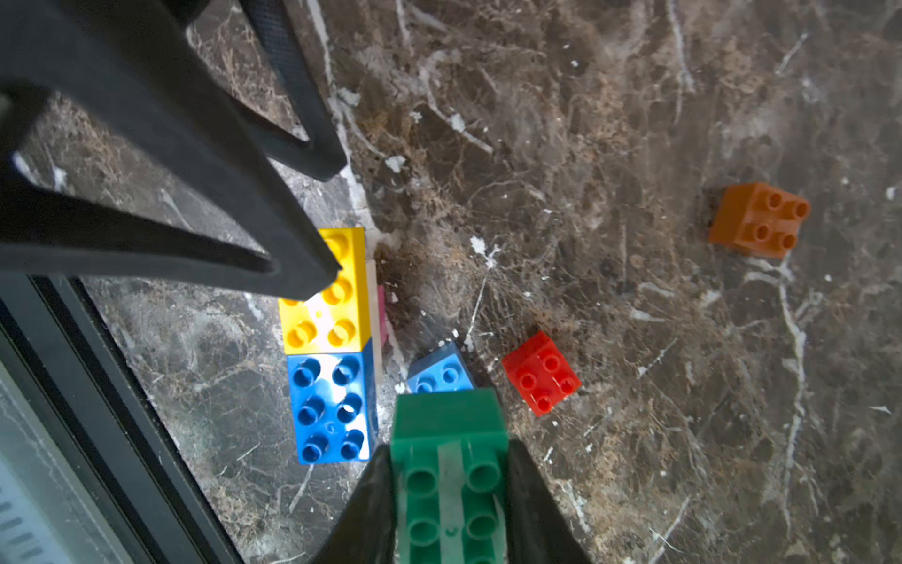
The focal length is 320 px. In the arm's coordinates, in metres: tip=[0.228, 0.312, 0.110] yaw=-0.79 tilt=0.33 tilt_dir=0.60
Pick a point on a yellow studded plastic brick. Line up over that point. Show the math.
Yellow studded plastic brick: at (327, 322)
Going straight down, the gripper lands at: (451, 461)
Offset right in the picture ≈ -0.048 m
Offset up in the picture ≈ 0.031 m
Picture right, in the arm's axes = (cos(yaw), sin(yaw)) = (cos(-0.79), sin(-0.79)) = (0.704, -0.710)
Picture up, in the arm's axes = (-sin(yaw), cos(yaw)) = (0.710, 0.704)
Move = offset right · picture right + offset up · picture up = -0.048 · (0.704, -0.710) + 0.031 · (0.710, 0.704) = (-0.012, 0.056) m
New position = tip + move = (0.228, 0.312) + (-0.012, 0.056) = (0.216, 0.368) m
Length of the move = √((-0.012)² + 0.056²) = 0.057 m
Lined up before moving (within 0.02 m)? 0.057 ≥ 0.02, so no
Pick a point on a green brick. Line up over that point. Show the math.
Green brick: at (449, 437)
Going straight down, the gripper lands at: (451, 461)
Offset right in the picture ≈ -0.001 m
Offset up in the picture ≈ 0.014 m
Picture right, in the arm's axes = (cos(yaw), sin(yaw)) = (cos(-0.79), sin(-0.79)) = (0.704, -0.710)
Picture up, in the arm's axes = (-sin(yaw), cos(yaw)) = (0.710, 0.704)
Move = offset right · picture right + offset up · picture up = -0.001 · (0.704, -0.710) + 0.014 · (0.710, 0.704) = (0.009, 0.011) m
New position = tip + move = (0.228, 0.312) + (0.009, 0.011) = (0.237, 0.323) m
Length of the move = √(0.009² + 0.011²) = 0.014 m
Lined up before moving (within 0.02 m)? 0.014 < 0.02, so yes
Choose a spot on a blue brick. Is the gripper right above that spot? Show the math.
Blue brick: at (330, 380)
Going straight down, the gripper lands at: (451, 461)
Offset right in the picture ≈ -0.048 m
Offset up in the picture ≈ 0.007 m
Picture right, in the arm's axes = (cos(yaw), sin(yaw)) = (cos(-0.79), sin(-0.79)) = (0.704, -0.710)
Picture up, in the arm's axes = (-sin(yaw), cos(yaw)) = (0.710, 0.704)
Move = offset right · picture right + offset up · picture up = -0.048 · (0.704, -0.710) + 0.007 · (0.710, 0.704) = (-0.029, 0.039) m
New position = tip + move = (0.228, 0.312) + (-0.029, 0.039) = (0.199, 0.351) m
Length of the move = √((-0.029)² + 0.039²) = 0.049 m
Lined up (within 0.02 m)? 0.049 ≥ 0.02, so no
